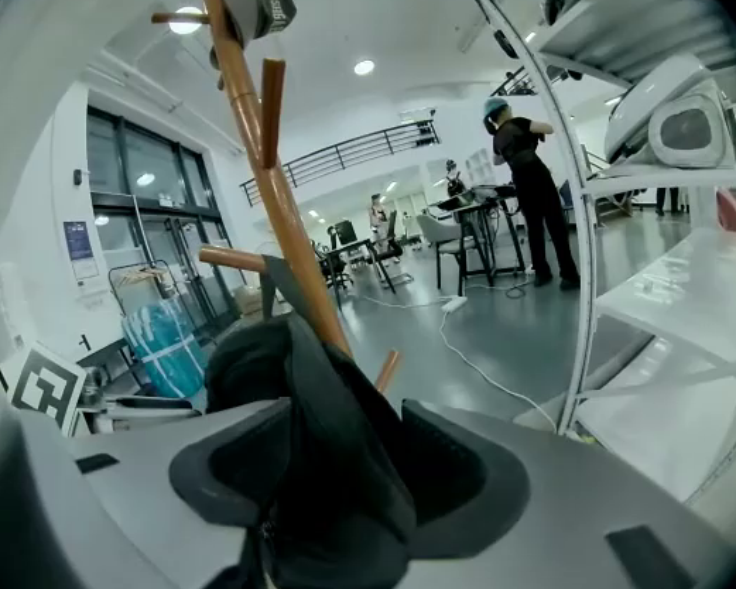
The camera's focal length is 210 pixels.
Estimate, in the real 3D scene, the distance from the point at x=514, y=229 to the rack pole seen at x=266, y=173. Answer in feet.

7.4 ft

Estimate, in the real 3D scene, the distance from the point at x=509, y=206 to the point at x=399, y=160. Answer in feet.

15.4 ft

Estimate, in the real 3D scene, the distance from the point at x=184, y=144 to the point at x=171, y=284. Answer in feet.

11.7 ft

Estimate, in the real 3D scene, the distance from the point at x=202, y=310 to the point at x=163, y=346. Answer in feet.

7.0 ft

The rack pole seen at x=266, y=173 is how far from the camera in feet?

0.6 ft

